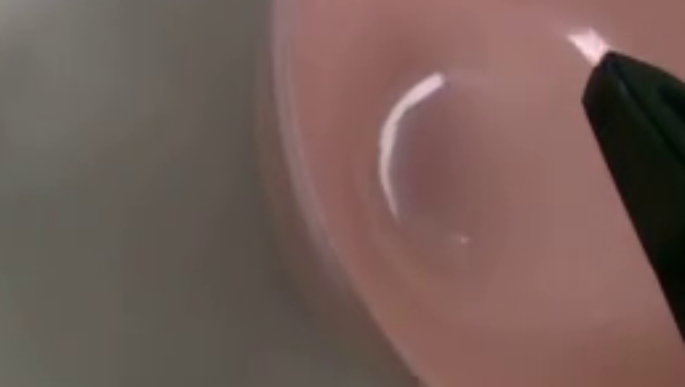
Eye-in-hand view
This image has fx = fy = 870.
In camera coordinates, the spot at (387, 220) has a depth of 21.0 centimeters.
The range from the camera to the spot at (214, 241) is 20.6 centimeters.
The distance from the camera to the spot at (11, 150) is 19.4 centimeters.
Relative to the camera, the spot at (478, 236) sits at a depth of 22.1 centimeters.
Measured from the camera, the spot at (457, 188) is 22.1 centimeters away.
